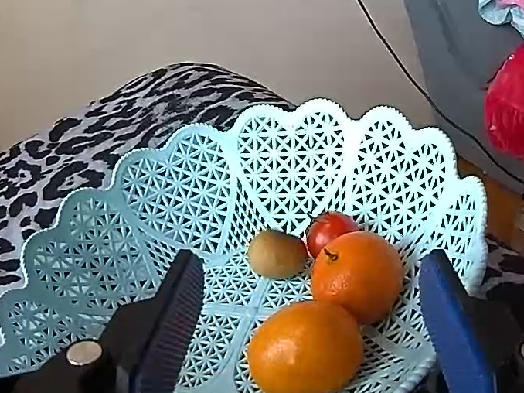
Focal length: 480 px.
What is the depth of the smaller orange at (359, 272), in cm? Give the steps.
Physical size ≈ 3.6 cm
Endpoints: (320, 252), (399, 294)
Apparent size = sqrt((399 - 320)^2 + (294 - 252)^2) = 89 px
Distance = focal length * physical size / apparent size = 480 * 3.6 / 89 = 19.4 cm
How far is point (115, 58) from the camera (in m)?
1.13
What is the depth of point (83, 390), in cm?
6.6
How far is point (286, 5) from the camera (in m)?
1.24
